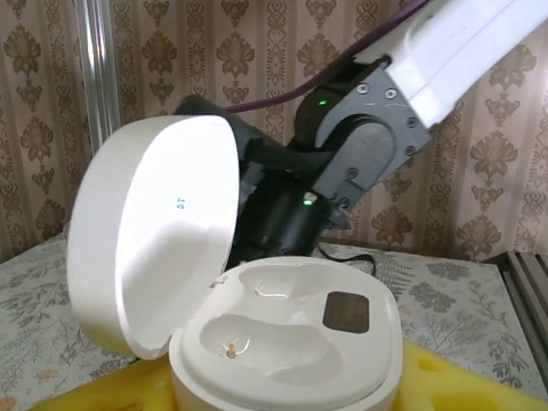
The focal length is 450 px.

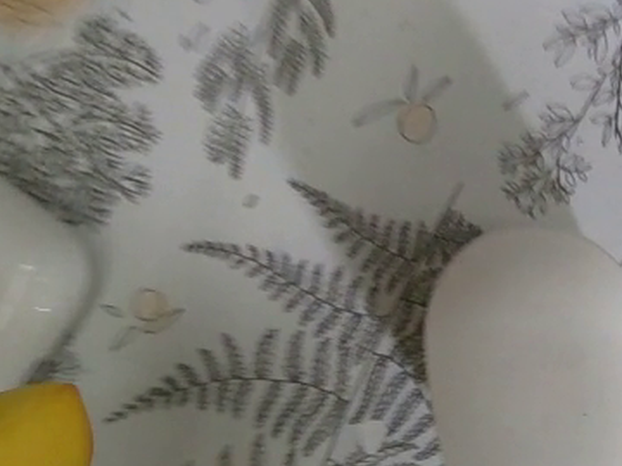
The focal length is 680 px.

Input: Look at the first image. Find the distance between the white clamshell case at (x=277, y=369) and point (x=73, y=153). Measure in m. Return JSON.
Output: {"estimate_m": 0.820}
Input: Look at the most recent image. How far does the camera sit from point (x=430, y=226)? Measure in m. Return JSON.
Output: {"estimate_m": 0.143}
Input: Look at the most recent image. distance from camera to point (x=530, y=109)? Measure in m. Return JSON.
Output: {"estimate_m": 0.137}
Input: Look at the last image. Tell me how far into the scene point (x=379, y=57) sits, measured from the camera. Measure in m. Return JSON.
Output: {"estimate_m": 0.145}
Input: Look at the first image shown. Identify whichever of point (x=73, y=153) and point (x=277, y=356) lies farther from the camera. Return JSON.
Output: {"estimate": "point (x=73, y=153)"}
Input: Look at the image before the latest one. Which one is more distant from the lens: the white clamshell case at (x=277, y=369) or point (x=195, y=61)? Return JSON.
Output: {"estimate": "point (x=195, y=61)"}
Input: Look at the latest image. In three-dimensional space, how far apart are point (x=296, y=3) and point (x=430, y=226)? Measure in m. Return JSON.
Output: {"estimate_m": 0.058}
